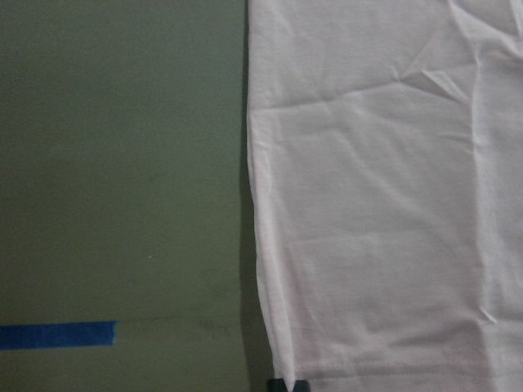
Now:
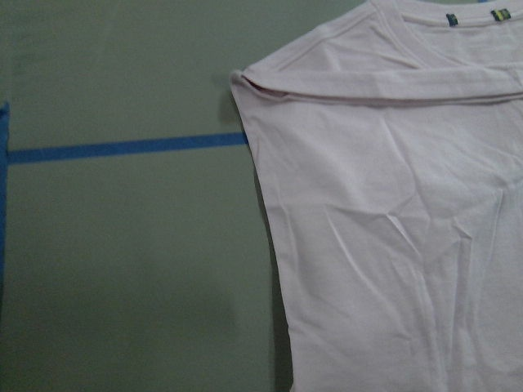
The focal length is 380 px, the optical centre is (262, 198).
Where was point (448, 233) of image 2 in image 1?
out of view
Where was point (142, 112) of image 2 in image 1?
out of view
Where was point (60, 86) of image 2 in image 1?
out of view
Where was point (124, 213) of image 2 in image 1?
out of view
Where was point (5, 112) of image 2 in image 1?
out of view
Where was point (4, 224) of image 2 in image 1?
out of view
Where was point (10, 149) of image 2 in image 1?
out of view
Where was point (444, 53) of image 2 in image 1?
out of view
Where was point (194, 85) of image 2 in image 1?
out of view
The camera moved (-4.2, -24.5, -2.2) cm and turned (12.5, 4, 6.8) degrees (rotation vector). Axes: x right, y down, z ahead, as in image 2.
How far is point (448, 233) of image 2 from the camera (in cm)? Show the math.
Match in image 1: out of view, so can't triangulate
Estimated depth ≈ 27.0 cm
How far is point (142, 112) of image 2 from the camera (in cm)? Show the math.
Match in image 1: out of view, so can't triangulate
Estimated depth ≈ 26.7 cm
